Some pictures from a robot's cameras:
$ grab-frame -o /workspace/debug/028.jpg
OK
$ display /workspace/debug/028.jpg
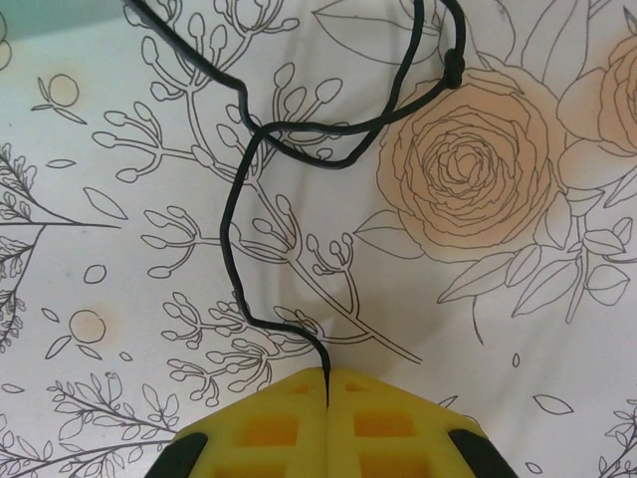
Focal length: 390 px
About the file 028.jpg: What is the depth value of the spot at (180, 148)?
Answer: 85 millimetres
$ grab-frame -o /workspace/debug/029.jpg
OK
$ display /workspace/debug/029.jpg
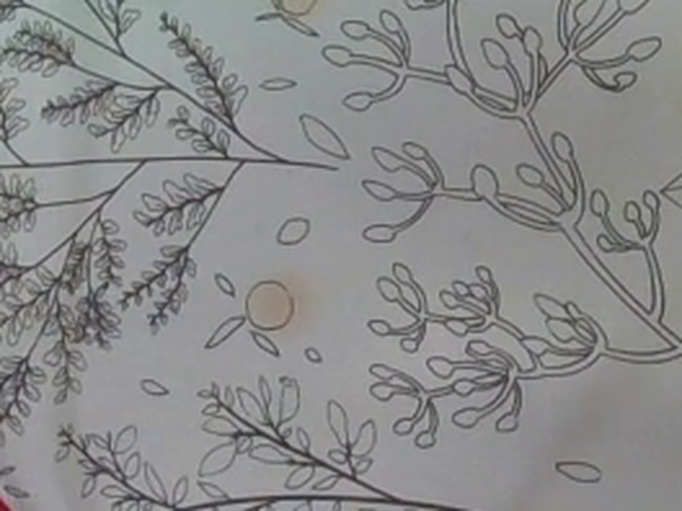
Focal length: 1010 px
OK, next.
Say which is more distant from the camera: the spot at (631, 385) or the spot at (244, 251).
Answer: the spot at (244, 251)
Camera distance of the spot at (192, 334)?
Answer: 184 millimetres
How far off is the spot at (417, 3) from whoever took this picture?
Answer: 169 millimetres
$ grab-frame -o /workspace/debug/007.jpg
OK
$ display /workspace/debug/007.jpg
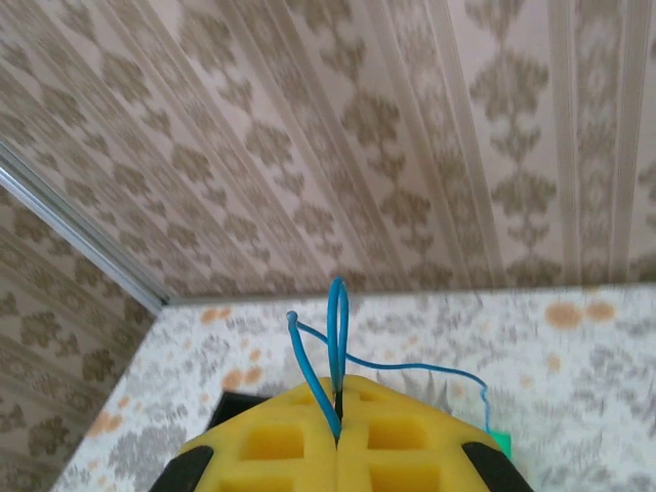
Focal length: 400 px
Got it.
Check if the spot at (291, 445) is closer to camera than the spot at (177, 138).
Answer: yes
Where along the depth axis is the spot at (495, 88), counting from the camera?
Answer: 378 millimetres
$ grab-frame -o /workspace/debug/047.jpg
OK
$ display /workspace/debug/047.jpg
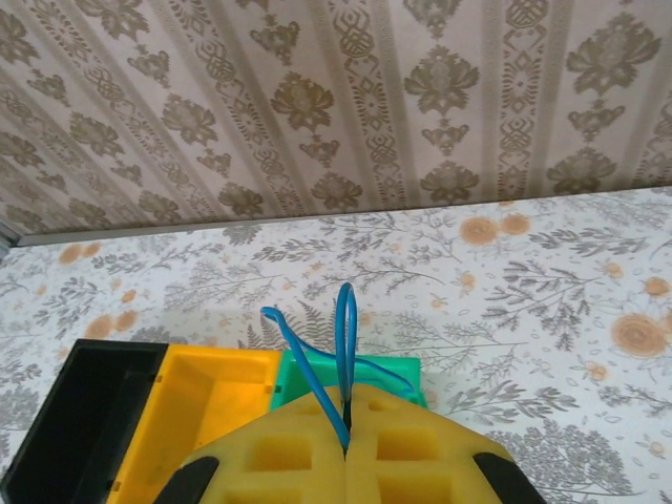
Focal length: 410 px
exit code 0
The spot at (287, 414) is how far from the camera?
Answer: 77 millimetres
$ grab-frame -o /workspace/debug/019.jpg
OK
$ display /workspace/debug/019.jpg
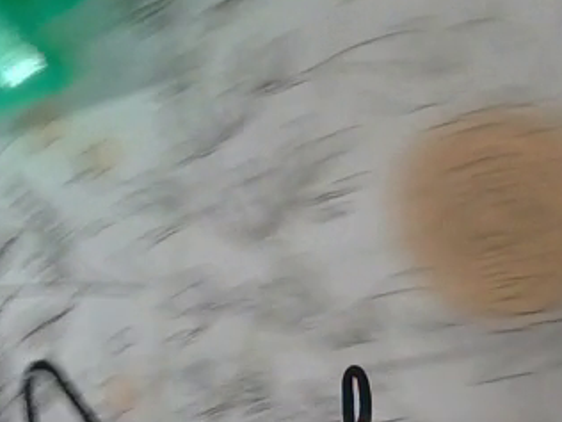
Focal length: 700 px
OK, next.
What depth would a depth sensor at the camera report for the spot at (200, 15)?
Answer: 148 millimetres
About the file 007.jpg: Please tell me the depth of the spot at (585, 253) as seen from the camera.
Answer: 493 millimetres
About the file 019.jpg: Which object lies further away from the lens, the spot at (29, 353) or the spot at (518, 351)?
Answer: the spot at (29, 353)
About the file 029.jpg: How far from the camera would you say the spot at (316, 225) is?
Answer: 176 millimetres
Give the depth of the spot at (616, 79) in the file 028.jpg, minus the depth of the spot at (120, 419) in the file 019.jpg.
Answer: -84 millimetres
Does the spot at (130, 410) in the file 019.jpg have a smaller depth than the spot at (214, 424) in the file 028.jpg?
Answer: no
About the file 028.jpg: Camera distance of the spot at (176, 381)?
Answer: 96 millimetres
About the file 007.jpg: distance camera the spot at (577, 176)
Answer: 421 millimetres
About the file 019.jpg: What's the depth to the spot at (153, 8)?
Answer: 152 millimetres
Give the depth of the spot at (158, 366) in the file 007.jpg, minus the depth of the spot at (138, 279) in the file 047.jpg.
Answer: 183 millimetres
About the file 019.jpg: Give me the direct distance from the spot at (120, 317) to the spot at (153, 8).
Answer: 69 millimetres
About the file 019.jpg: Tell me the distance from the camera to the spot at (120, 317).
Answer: 161 millimetres
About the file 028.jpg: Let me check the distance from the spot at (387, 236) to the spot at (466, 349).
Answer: 33 millimetres
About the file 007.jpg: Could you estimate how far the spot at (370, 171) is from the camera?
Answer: 497 millimetres
